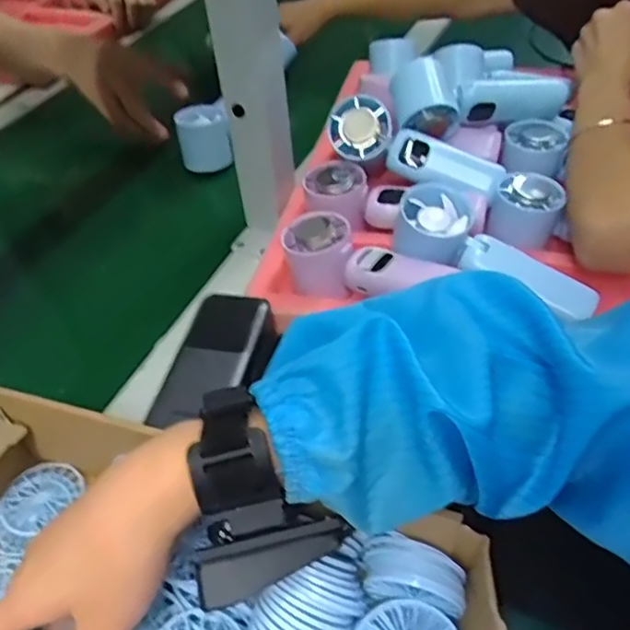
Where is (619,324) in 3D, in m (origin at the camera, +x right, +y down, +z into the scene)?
(0.149, 0.005, 0.290)

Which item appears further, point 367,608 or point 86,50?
point 86,50

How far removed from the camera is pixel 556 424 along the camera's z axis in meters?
0.267

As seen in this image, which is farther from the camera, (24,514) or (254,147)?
(254,147)

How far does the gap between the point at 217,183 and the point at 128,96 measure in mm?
130

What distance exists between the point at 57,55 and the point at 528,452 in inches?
26.61

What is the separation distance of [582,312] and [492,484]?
0.673 feet

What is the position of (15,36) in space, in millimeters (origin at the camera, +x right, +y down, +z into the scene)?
(-350, -325, 691)

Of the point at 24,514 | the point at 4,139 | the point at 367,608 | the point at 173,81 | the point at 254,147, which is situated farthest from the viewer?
the point at 4,139

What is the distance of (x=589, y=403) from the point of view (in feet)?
0.783

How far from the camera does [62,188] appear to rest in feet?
2.435

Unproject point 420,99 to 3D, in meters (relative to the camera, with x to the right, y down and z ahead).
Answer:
(0.091, -0.185, 0.509)

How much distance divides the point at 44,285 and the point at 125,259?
11.5cm

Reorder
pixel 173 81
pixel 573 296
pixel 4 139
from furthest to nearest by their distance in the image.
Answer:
pixel 4 139 → pixel 173 81 → pixel 573 296

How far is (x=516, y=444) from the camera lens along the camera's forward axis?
0.869 feet

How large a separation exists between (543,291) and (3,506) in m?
0.389

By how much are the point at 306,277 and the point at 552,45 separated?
1.347ft

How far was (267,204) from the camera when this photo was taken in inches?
20.69

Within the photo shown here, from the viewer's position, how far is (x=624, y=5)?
49.4 centimetres

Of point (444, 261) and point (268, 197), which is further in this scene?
point (268, 197)

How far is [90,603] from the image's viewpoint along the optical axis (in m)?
0.257

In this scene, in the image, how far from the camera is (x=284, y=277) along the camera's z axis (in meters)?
0.479

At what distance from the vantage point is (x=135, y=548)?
252 millimetres
